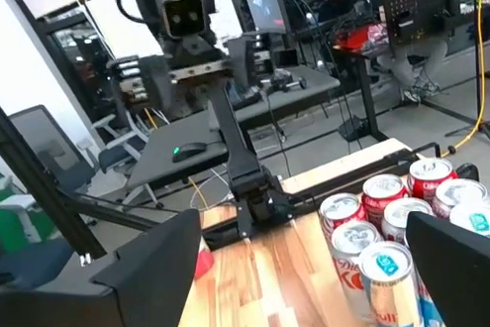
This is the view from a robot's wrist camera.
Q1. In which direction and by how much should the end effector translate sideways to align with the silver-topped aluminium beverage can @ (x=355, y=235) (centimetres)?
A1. right 7.7 cm

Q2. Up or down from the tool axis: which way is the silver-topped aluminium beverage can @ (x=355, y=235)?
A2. down

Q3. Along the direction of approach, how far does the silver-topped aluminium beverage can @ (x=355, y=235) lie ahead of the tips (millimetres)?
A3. 232 mm

